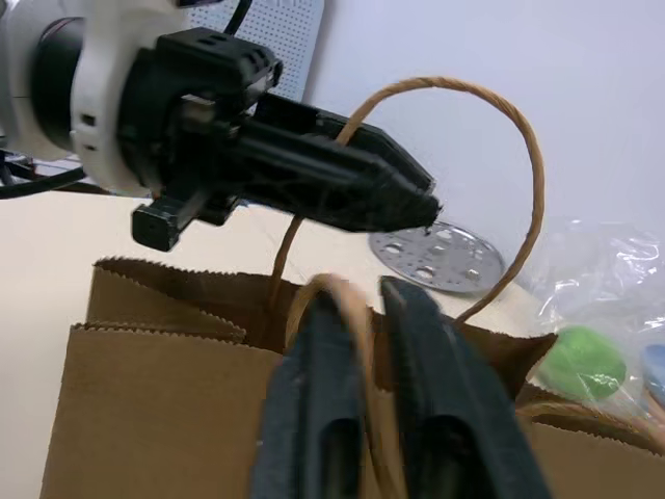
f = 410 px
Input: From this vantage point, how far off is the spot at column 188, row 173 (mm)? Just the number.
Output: 126
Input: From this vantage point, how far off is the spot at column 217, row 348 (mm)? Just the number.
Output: 128
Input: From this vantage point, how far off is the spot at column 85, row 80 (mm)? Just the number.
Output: 116
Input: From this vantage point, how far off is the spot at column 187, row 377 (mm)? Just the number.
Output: 131
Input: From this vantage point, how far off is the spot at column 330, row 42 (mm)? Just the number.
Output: 996
